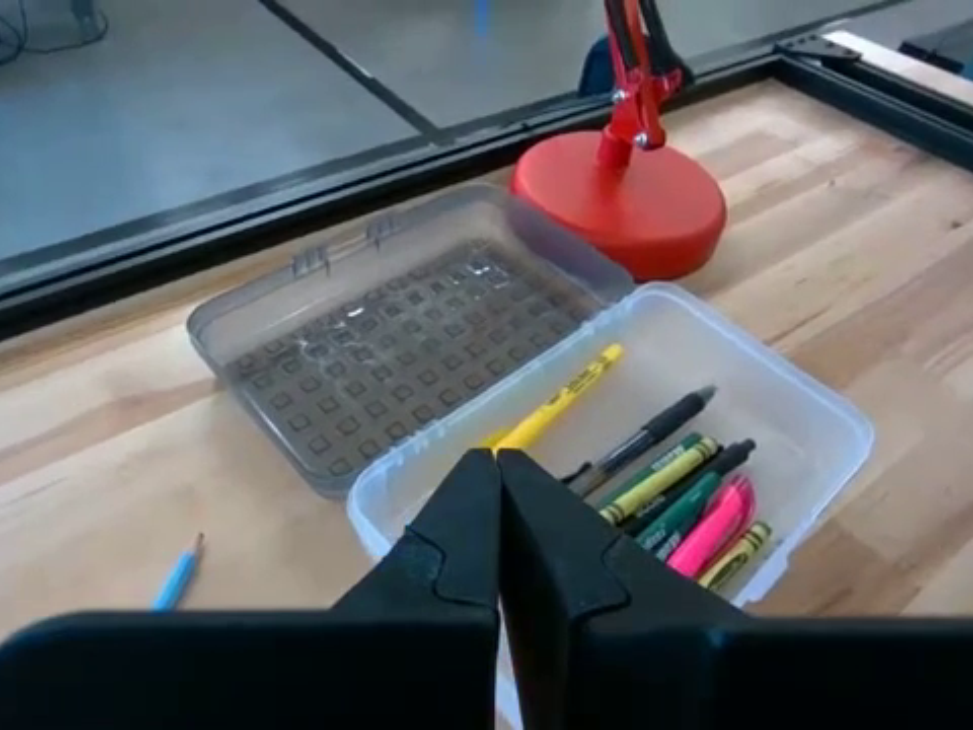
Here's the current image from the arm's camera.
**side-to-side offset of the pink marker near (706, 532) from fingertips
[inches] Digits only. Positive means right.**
4.1

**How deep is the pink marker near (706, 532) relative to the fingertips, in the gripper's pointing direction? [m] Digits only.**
0.146

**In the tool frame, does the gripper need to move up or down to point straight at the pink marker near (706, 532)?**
down

